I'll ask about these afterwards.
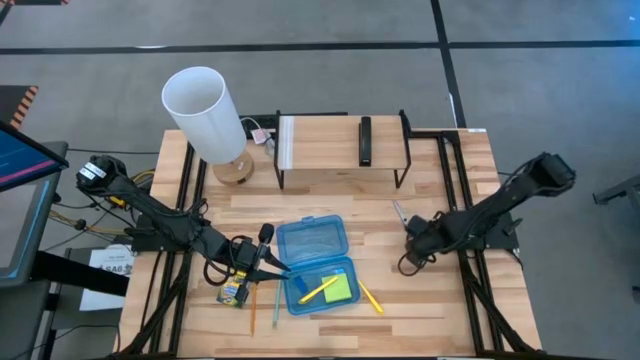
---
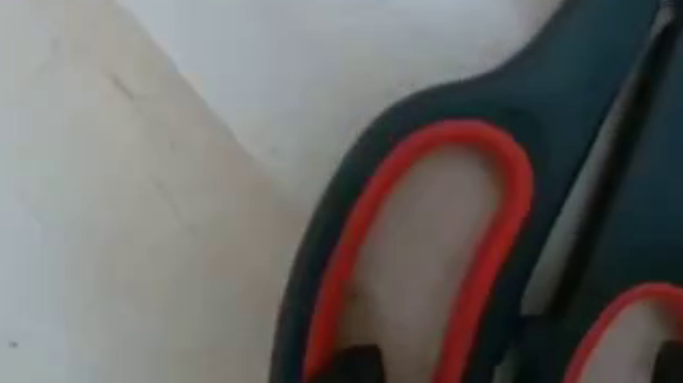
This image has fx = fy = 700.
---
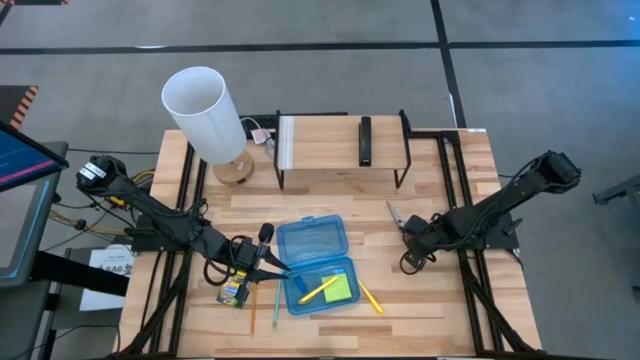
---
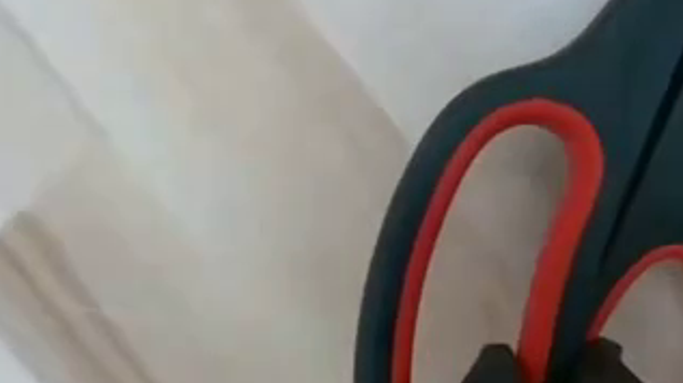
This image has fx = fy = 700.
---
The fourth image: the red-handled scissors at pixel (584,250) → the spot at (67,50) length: 9.8 cm.
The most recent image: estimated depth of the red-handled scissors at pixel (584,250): 9.7 cm.
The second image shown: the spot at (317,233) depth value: 9.6 cm.
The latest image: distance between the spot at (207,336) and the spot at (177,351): 0.7 cm.
